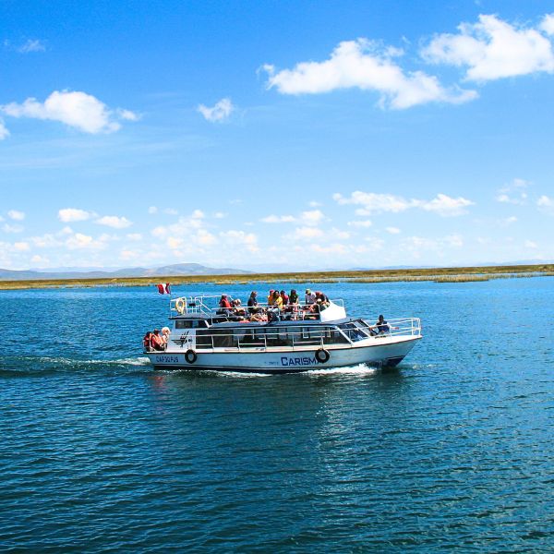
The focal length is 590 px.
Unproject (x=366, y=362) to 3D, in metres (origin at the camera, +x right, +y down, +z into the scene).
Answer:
(6.01, 5.76, 39.72)

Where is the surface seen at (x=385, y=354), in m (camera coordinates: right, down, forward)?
(7.26, 5.16, 39.41)

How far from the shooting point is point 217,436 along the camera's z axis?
25.6m

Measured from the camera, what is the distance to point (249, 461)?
22.4 metres

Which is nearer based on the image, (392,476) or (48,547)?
(48,547)

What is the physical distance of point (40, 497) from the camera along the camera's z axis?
63.9 feet

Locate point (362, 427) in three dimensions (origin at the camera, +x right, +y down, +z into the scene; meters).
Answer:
(3.86, 6.77, 26.59)

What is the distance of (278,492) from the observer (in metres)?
19.4

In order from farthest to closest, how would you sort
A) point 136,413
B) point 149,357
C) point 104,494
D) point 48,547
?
point 149,357 → point 136,413 → point 104,494 → point 48,547

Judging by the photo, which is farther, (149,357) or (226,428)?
(149,357)

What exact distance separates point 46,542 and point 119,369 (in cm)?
2687

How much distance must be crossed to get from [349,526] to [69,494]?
30.7 ft

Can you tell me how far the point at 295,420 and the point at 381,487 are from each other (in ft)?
29.1

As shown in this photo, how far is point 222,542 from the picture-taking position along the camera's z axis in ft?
52.9

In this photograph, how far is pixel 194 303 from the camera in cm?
4481

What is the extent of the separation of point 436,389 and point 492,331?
93.9 feet

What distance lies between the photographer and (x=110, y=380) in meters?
38.8

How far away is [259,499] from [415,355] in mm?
29435

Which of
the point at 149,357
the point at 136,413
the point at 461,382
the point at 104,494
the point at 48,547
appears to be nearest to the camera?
the point at 48,547

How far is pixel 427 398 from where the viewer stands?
31.8m

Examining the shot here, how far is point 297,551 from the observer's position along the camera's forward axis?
15625 mm

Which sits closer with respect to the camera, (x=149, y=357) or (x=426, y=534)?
(x=426, y=534)

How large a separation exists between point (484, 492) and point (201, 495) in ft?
30.0
